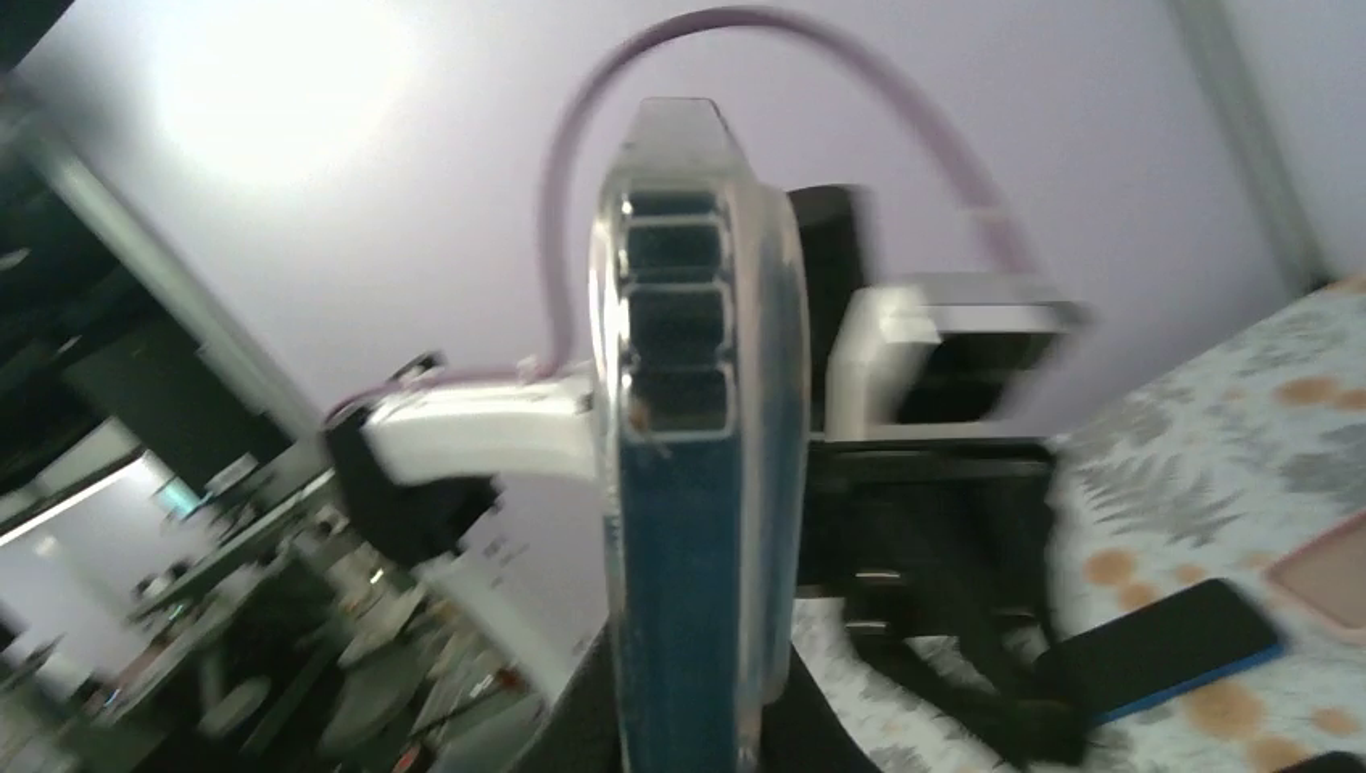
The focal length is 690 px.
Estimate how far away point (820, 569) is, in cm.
23.6
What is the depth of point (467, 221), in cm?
74.5
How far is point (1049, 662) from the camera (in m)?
0.178
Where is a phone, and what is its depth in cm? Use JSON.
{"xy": [1197, 636], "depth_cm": 47.1}
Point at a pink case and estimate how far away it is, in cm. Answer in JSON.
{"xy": [1316, 575], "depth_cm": 46.2}
